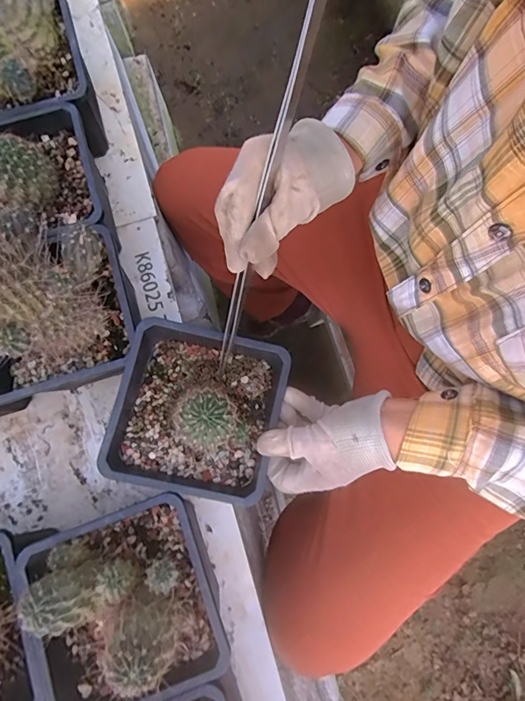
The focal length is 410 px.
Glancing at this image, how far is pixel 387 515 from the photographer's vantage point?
428 millimetres

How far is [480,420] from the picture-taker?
301mm

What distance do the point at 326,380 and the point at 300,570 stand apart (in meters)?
0.561

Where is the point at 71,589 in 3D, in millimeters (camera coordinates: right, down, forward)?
(-137, 170, 303)

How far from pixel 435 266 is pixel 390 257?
0.079 meters

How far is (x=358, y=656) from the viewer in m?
0.400

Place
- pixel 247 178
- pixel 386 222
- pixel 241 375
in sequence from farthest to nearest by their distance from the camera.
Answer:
pixel 241 375
pixel 386 222
pixel 247 178

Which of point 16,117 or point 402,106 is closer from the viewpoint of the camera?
point 402,106

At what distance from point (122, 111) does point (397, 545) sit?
61.9cm

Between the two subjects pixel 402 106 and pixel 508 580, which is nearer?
pixel 402 106

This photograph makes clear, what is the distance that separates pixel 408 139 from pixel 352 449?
251 millimetres

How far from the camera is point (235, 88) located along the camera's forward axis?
3.531 feet

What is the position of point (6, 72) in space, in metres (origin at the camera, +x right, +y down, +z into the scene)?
(-0.239, -0.260, 0.382)

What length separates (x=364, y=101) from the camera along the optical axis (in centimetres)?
29.7

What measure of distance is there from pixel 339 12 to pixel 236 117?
1.309ft

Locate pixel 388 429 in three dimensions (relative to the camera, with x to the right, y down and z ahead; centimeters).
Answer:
(9.6, 6.0, 31.4)

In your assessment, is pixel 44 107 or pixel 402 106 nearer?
pixel 402 106

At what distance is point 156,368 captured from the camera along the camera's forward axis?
1.331 feet

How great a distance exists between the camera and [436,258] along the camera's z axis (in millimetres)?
298

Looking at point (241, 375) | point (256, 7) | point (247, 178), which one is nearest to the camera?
point (247, 178)

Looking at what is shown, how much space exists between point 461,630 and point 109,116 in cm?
109.7

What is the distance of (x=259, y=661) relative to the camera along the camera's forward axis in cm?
43.0

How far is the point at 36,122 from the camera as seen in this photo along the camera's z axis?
1.384 feet
